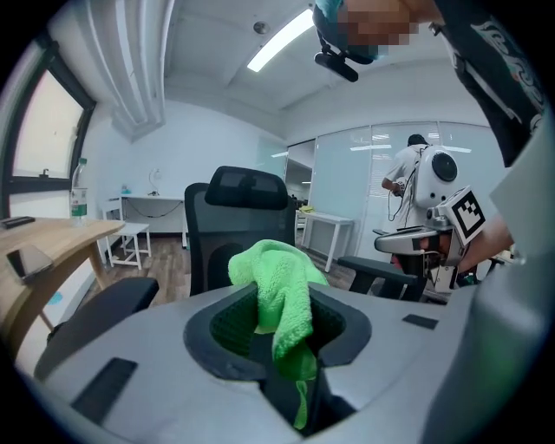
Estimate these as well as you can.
Question: Determine whether the spot at column 275, row 128 is positioned at a distance of less than 2 m from the camera. (yes/no)
Answer: no

Question: Say whether the bright green cloth seen at column 277, row 290 is located less than 0.04 m from the camera that shot this. (yes/no)
Answer: no

Question: How far does the bright green cloth seen at column 277, row 290 sit from the spot at column 279, row 225?
Answer: Just about 0.54 m.

